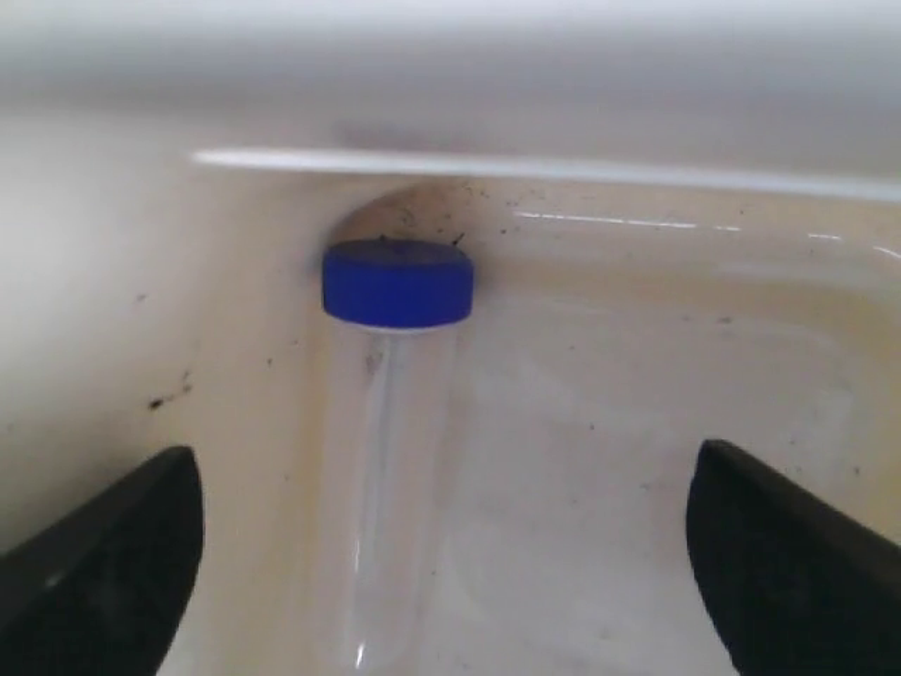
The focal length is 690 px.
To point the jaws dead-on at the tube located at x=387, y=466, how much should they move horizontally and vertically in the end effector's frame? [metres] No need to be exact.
left 0.01 / down 0.03
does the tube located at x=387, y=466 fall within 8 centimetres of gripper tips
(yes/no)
Yes.
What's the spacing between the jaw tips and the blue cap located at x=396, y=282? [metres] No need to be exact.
0.04
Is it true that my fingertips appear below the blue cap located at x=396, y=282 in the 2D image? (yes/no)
Yes.
